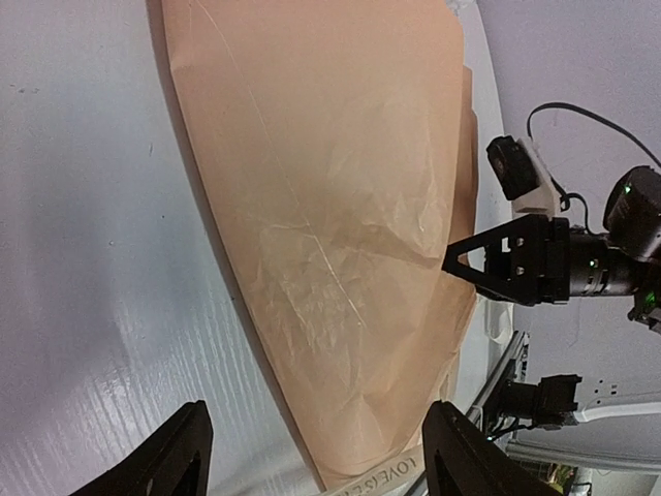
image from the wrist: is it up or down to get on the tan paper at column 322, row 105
up
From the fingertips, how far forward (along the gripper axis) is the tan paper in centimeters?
9.6
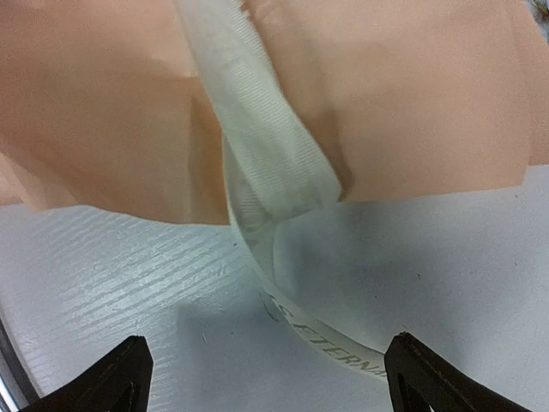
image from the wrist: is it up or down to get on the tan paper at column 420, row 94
up
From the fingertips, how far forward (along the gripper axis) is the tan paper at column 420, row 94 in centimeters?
8.7
